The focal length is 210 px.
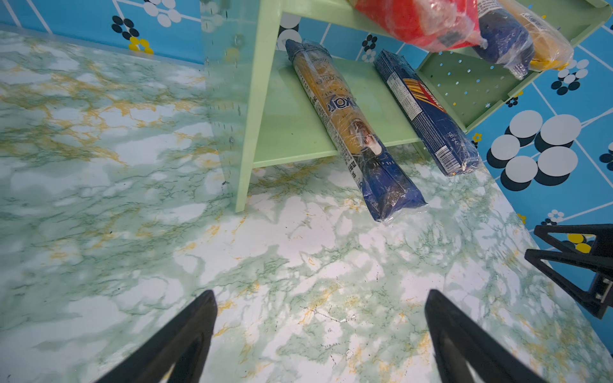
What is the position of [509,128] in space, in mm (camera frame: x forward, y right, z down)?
(695, 626, -156)

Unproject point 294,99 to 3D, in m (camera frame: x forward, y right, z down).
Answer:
(0.314, -0.031, -0.111)

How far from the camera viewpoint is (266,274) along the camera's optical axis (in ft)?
0.972

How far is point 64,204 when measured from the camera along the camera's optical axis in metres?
0.251

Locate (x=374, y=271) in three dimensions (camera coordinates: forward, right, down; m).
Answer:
(0.362, 0.099, 0.144)

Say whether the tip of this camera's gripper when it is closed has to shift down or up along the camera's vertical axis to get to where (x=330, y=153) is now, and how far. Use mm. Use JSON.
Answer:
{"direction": "up", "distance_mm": 84}

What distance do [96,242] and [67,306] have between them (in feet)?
0.199

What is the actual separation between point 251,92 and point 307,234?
0.242m

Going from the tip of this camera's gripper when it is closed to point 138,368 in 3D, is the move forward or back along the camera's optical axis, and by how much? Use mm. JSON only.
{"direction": "back", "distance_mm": 36}

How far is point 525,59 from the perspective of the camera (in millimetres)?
231

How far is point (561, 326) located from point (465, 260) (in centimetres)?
25.3

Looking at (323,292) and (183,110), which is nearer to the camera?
(323,292)

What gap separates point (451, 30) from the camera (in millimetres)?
125

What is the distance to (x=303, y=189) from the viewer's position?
0.390 m

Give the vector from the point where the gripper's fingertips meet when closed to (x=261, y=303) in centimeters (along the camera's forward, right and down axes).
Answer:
(18.1, -7.1, 9.9)

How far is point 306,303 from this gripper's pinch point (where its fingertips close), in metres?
0.230

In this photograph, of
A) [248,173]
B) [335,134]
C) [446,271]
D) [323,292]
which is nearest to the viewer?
[248,173]

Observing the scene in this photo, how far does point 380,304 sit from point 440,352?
286mm

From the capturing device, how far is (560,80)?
59.1cm

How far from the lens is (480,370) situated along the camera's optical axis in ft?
0.204

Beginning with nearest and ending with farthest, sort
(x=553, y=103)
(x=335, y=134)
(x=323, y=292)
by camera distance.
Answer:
1. (x=335, y=134)
2. (x=323, y=292)
3. (x=553, y=103)

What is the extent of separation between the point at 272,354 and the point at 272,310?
0.141ft

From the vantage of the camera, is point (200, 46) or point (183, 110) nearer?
point (183, 110)

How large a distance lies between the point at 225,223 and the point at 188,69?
0.314 meters

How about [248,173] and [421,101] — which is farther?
[421,101]

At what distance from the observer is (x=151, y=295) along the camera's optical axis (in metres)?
0.241

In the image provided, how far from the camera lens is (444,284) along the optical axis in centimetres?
40.3
